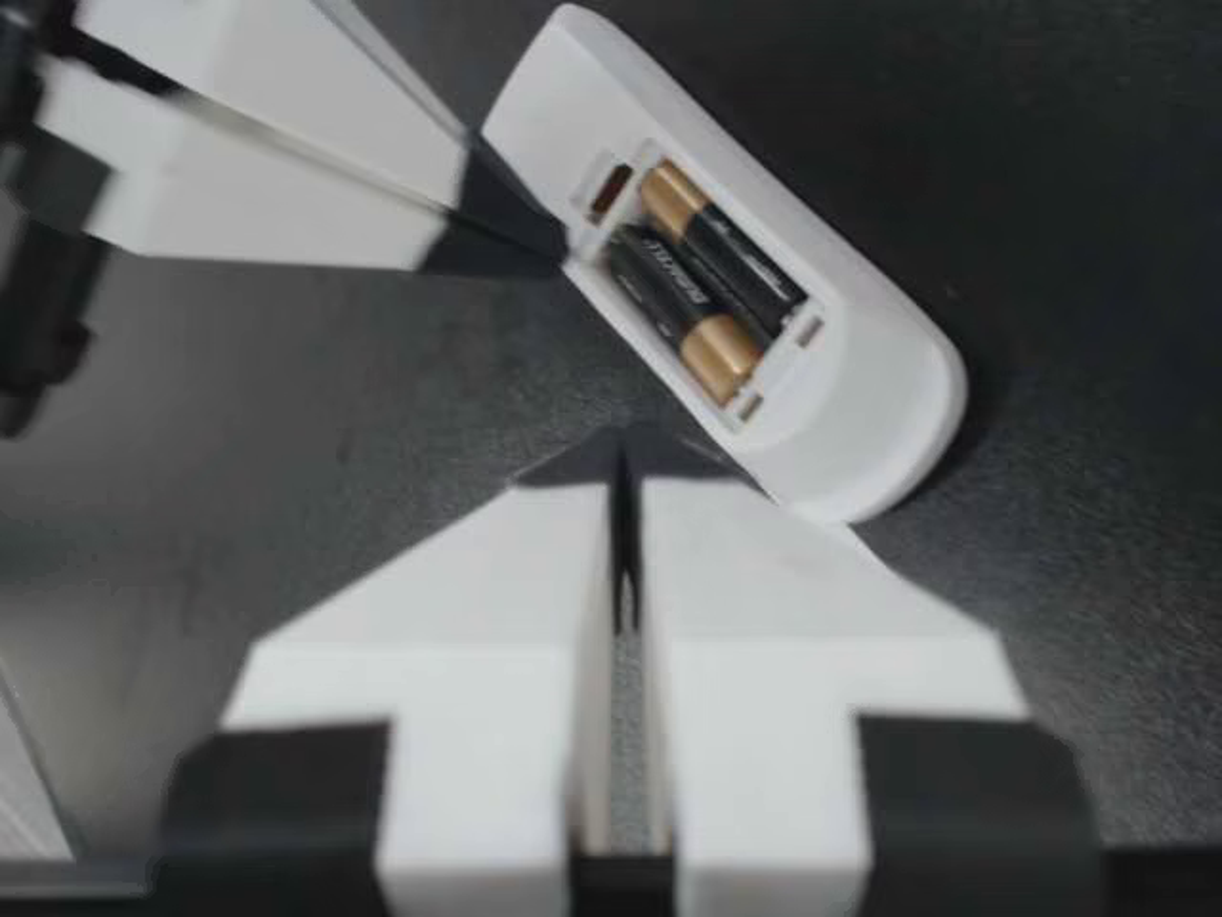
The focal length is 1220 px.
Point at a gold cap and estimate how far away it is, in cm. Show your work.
Pixel: (673, 199)
Edges: (655, 216), (690, 181)
Size in the image = √((690 − 655)² + (216 − 181)²) = 49 px
Actual size ≈ 1.1 cm
Distance = focal length × actual size / size in the image = 1220 × 1.1 / 49 = 27.4 cm
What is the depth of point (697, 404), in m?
0.251
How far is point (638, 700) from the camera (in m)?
0.290
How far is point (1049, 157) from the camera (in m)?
0.230
